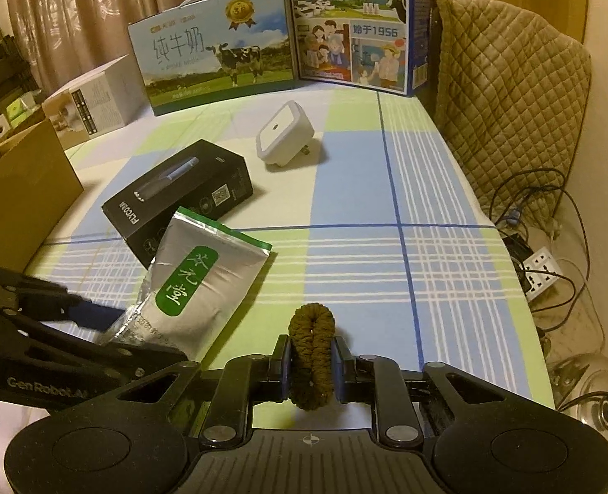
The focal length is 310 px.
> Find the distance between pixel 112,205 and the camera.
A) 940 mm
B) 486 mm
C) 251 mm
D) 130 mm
C
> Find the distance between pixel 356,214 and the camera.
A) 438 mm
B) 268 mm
B
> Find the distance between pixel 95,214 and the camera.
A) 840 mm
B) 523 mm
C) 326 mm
C
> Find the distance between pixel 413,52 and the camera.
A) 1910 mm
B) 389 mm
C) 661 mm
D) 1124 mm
B
